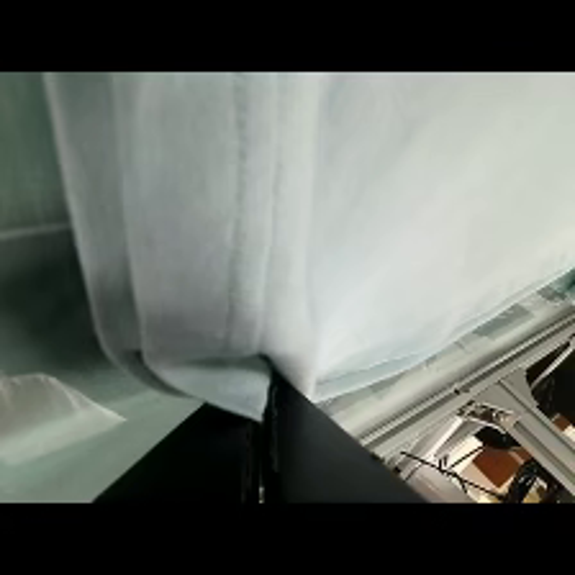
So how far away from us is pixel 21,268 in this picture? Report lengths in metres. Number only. 0.107
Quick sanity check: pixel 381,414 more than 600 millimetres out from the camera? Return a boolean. false
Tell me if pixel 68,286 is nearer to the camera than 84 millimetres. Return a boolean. false
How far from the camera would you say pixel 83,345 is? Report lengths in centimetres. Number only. 13.2
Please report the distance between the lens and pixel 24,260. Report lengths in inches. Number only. 4.2
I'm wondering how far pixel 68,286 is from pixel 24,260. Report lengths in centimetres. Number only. 1.2
